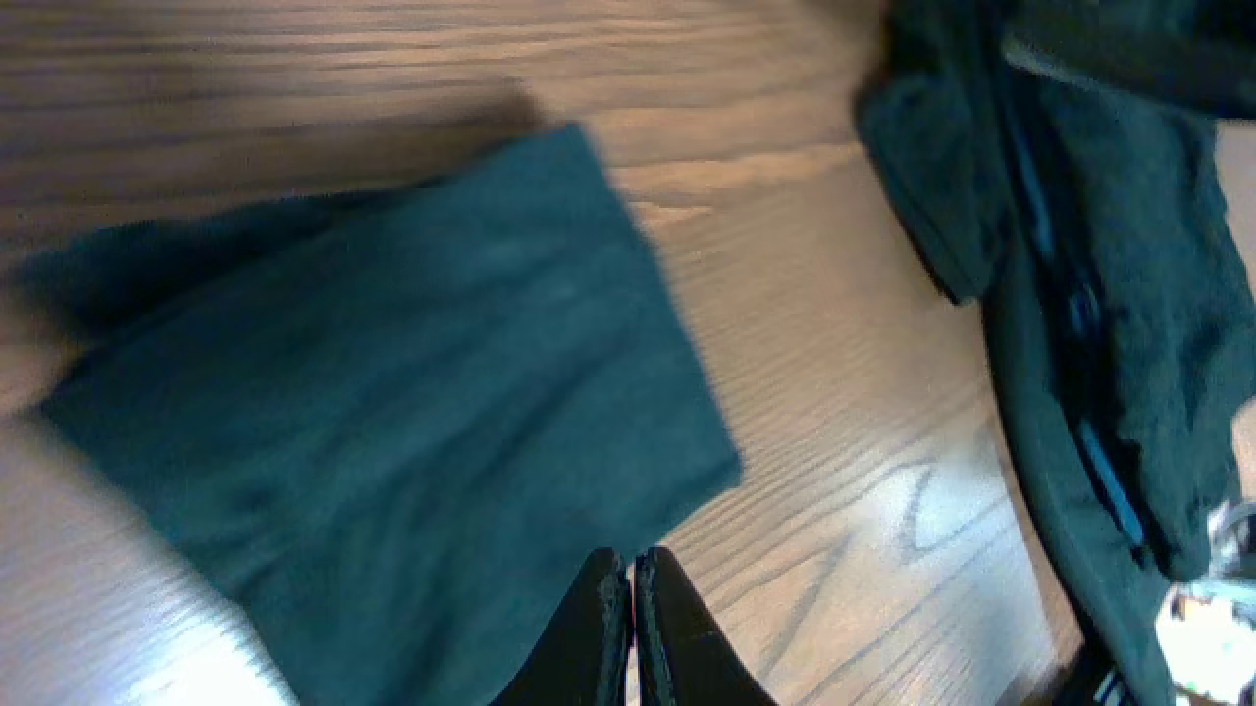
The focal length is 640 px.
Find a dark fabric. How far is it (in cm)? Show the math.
Position in the image: (399, 418)
Edge pixels: (136, 502), (701, 375)
Apparent size = √((701 - 136)² + (502 - 375)²) = 579 px
Real size ≈ 17.4 cm
Distance = focal length · real size / apparent size = 640 · 17.4 / 579 = 19.2 cm
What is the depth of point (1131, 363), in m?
0.43
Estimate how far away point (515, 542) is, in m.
0.20
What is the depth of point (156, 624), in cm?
17.4
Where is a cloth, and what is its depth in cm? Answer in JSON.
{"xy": [1127, 173], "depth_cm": 42.9}
